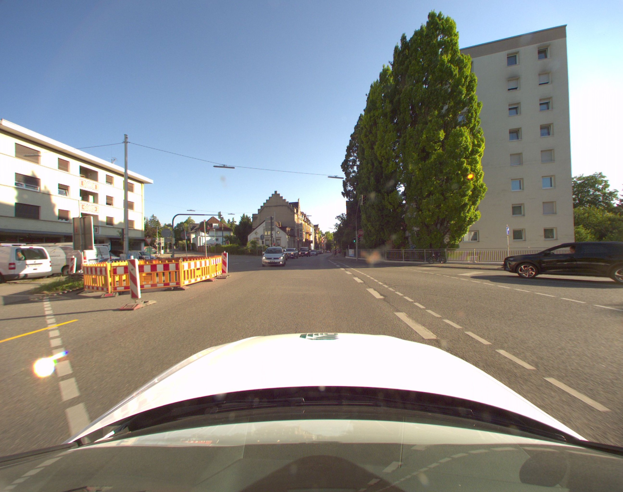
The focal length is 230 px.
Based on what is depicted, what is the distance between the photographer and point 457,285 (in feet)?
27.5

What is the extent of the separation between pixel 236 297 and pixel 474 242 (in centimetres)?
2834

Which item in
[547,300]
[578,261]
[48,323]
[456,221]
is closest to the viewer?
[48,323]

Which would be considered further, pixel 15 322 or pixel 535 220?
pixel 535 220

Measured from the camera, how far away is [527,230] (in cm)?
2523

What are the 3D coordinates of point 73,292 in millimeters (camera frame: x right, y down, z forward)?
(-9839, 1911, 9446)

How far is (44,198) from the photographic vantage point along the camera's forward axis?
23.9 m

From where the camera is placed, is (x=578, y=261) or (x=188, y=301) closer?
(x=188, y=301)

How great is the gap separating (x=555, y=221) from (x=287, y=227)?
51.9 metres

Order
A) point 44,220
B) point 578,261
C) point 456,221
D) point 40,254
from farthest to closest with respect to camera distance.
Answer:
point 44,220 > point 456,221 > point 40,254 > point 578,261

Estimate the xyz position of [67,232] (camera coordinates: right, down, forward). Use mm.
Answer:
(-27705, -1306, 26008)

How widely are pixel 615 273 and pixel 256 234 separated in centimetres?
6196

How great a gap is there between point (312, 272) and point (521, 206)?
26743mm

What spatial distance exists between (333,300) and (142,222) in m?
41.5

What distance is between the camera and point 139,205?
3655cm

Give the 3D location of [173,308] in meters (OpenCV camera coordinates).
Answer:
(-3.60, 1.59, 5.91)

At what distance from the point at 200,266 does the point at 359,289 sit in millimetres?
6832

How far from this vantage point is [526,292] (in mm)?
6977

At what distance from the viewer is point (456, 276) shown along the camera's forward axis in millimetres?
11269

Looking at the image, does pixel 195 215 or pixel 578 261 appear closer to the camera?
pixel 578 261

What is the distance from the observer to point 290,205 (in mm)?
74920

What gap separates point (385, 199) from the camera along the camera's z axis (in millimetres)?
22789

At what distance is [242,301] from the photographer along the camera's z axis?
6475mm
